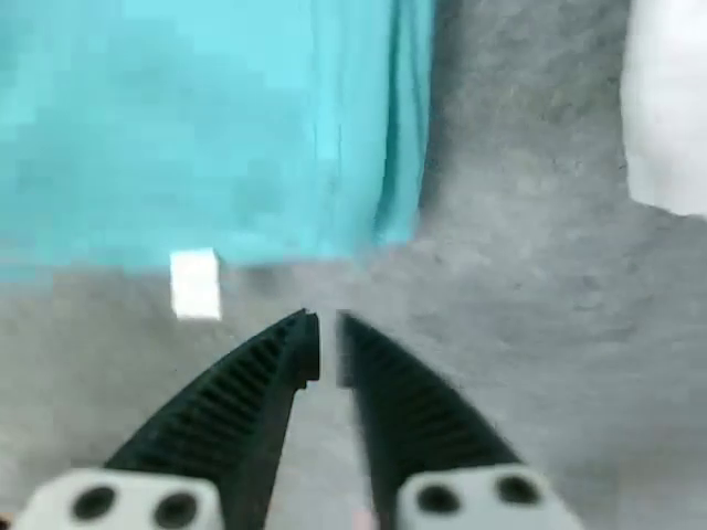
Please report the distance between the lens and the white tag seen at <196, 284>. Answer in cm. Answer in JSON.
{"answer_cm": 18.3}
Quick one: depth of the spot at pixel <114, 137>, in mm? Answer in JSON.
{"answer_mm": 154}
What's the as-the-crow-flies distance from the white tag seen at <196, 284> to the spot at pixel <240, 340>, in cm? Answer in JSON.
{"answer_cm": 3.0}
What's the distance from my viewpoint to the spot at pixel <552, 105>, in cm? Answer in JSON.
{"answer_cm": 14.5}
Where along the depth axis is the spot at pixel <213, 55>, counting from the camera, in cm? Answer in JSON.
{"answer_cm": 14.1}
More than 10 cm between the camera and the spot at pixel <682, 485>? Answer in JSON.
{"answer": true}
